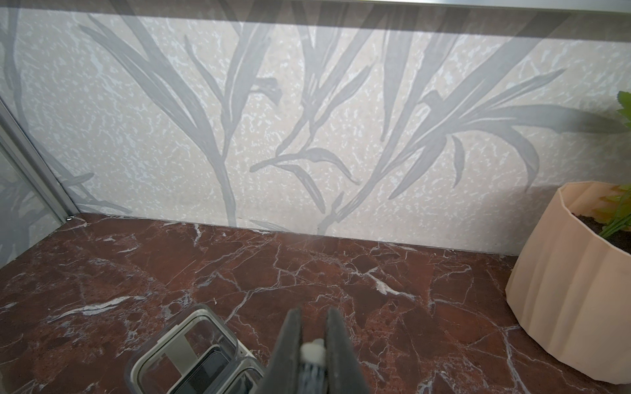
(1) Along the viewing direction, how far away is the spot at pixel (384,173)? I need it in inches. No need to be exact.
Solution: about 16 inches
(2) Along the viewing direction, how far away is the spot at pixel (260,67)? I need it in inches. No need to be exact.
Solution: about 13 inches
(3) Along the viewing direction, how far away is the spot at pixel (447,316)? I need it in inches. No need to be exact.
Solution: about 14 inches
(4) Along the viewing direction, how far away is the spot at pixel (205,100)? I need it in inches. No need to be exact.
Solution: about 15 inches
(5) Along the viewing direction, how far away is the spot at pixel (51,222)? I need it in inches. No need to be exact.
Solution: about 19 inches
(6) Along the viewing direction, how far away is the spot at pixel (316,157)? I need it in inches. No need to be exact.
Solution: about 16 inches
